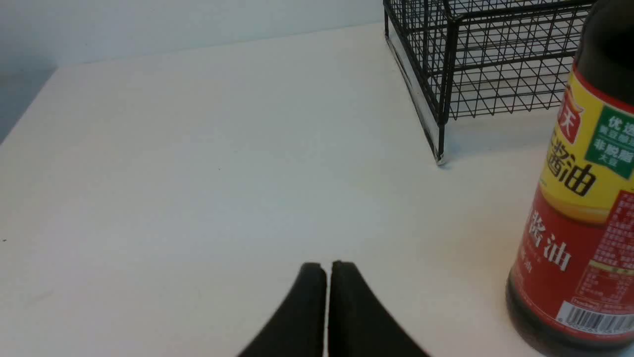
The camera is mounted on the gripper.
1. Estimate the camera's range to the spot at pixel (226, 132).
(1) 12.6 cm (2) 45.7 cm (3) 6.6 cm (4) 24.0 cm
(2)
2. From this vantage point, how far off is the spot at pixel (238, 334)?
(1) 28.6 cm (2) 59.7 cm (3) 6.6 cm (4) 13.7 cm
(1)
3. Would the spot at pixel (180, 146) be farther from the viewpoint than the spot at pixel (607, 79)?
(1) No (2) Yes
(2)
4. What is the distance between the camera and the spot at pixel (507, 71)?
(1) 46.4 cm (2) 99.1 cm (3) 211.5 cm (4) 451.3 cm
(1)
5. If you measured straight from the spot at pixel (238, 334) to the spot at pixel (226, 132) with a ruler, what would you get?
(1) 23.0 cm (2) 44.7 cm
(1)
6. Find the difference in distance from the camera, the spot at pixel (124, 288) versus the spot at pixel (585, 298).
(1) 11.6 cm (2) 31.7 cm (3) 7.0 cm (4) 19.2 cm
(1)
